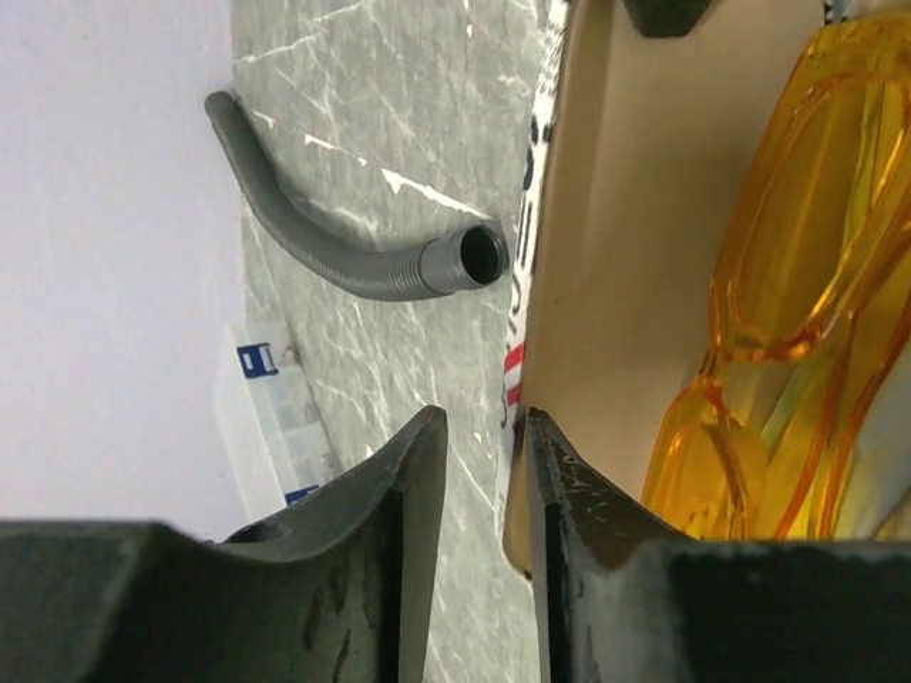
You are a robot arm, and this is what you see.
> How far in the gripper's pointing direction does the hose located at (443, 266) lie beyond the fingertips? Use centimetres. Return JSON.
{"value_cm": 9.8}
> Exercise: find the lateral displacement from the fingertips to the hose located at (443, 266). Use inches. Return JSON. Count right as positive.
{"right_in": -0.9}
